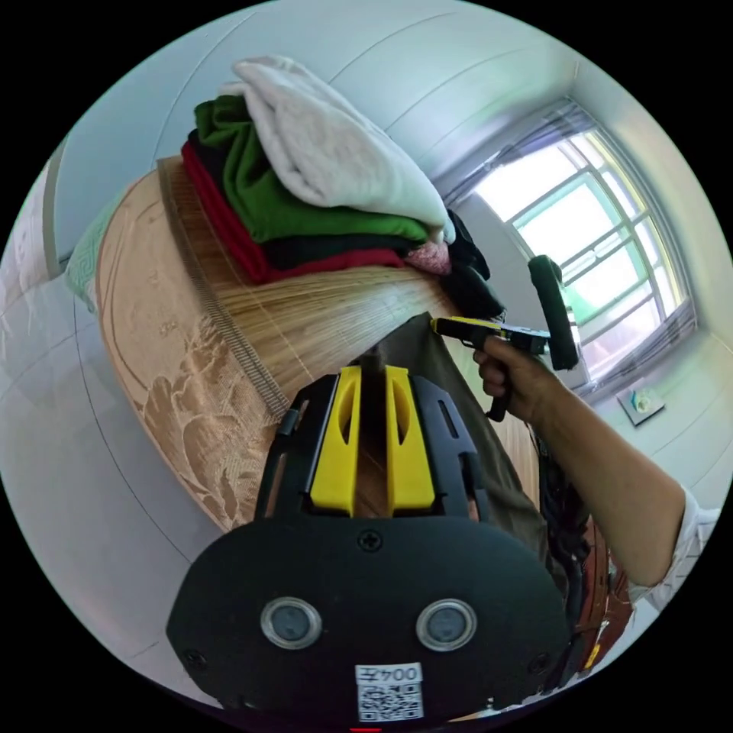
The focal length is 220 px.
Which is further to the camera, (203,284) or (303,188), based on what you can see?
(203,284)

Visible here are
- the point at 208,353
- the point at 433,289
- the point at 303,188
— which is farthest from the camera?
the point at 433,289

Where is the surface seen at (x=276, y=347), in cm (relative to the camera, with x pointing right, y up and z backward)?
(-8.8, 2.6, -19.4)

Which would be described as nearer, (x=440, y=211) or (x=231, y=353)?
(x=231, y=353)

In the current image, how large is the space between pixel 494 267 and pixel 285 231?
262.2 centimetres

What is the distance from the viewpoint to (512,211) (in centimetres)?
164.9

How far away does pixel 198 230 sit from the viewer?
179mm

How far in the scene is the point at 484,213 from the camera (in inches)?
71.13

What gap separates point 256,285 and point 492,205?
278.4 centimetres

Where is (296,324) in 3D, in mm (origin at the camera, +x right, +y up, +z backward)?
(-80, 55, -225)

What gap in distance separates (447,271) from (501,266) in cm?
187.3

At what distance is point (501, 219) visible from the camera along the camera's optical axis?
1755mm

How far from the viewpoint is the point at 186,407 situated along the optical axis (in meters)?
0.162

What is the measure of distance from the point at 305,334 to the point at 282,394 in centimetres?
7.8

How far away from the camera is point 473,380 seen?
541 millimetres

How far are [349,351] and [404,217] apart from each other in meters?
0.207

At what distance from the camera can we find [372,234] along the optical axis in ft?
0.850

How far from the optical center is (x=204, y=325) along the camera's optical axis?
0.532 ft

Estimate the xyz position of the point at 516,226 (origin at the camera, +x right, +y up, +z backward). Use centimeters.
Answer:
(165.1, 166.1, -173.9)

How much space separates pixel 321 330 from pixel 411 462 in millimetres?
205

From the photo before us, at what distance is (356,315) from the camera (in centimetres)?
31.2

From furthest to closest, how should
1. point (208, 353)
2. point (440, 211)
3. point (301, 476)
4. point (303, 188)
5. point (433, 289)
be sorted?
point (433, 289) → point (440, 211) → point (208, 353) → point (303, 188) → point (301, 476)

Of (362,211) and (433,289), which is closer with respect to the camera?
(362,211)
